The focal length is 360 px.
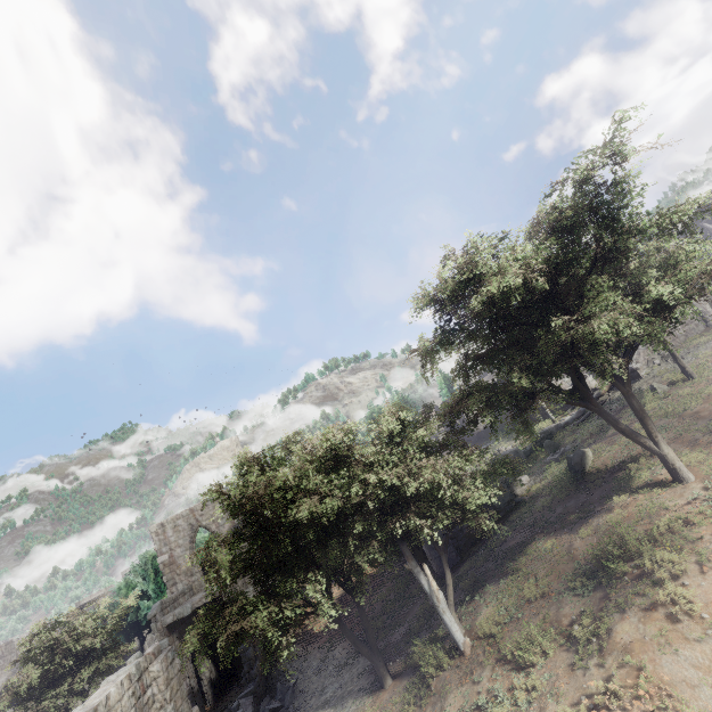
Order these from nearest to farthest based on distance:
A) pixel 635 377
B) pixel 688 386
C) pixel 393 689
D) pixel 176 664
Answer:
pixel 176 664
pixel 393 689
pixel 688 386
pixel 635 377

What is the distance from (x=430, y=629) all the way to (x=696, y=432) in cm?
1405

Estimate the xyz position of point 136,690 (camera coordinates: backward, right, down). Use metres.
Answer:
(-9.62, -5.84, 8.90)

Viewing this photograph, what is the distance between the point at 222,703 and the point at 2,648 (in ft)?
164

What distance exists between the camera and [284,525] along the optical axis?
13589mm

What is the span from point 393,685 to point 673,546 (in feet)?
35.4

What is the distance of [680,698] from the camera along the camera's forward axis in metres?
7.26

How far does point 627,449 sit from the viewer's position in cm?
1785

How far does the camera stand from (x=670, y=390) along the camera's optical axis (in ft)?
69.1

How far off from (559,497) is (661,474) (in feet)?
14.7

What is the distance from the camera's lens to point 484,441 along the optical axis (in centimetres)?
4663

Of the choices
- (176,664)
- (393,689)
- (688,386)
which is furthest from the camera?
(688,386)

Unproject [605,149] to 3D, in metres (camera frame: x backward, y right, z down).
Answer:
(-10.54, 7.18, -5.92)

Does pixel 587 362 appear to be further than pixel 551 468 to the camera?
No

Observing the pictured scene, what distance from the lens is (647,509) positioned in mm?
12397

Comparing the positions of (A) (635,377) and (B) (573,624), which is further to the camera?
(A) (635,377)

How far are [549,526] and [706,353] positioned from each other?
1718 cm

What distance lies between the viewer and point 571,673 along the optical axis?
899 centimetres

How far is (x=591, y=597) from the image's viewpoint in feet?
35.6

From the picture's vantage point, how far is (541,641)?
33.3 feet

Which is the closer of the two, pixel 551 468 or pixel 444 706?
pixel 444 706

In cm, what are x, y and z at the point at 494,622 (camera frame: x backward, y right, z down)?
(-1222, 465, 897)

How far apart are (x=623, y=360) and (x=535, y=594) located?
8968 mm
